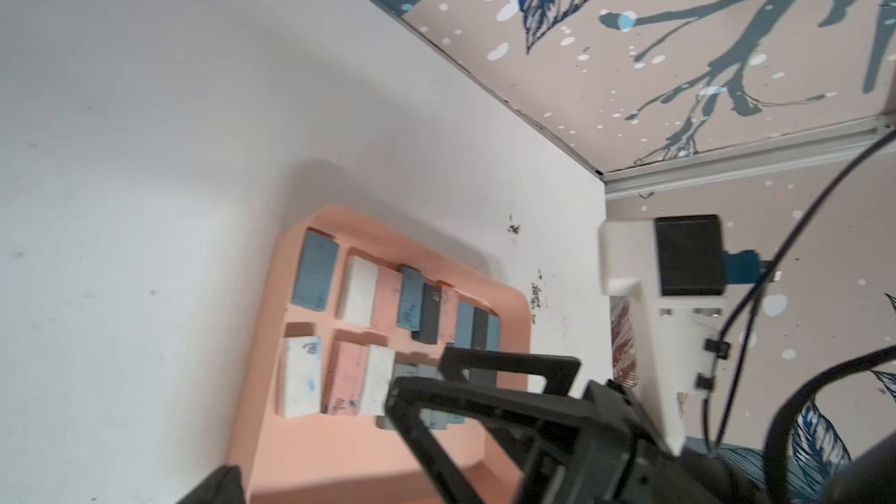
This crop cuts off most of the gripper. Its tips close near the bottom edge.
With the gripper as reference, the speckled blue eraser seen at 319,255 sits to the left.
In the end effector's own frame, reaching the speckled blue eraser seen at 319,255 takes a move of 8.1 cm left, 4.1 cm down and 18.0 cm forward.
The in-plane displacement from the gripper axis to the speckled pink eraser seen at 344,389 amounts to 6.6 cm left and 11.9 cm down.
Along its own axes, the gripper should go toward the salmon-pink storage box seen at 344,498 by 6.7 cm left and 18.3 cm down.
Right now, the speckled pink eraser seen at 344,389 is 20.0 cm from the gripper tips.
